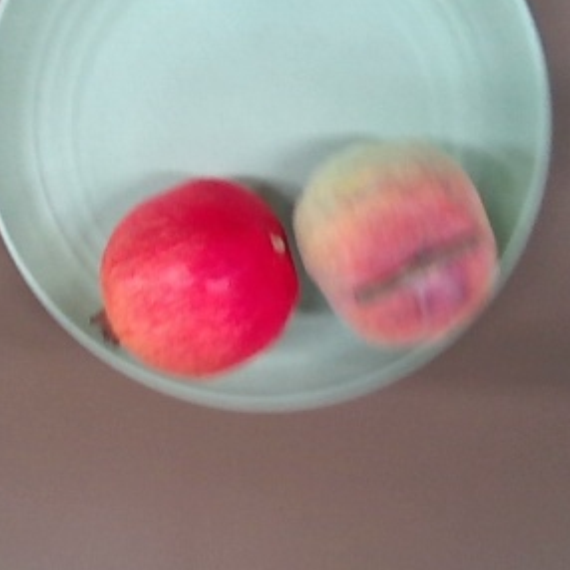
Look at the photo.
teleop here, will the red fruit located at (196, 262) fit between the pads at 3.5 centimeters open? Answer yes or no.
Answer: no
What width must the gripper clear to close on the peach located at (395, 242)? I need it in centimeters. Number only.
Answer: 6.8
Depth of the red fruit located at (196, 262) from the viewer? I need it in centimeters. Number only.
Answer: 28.5
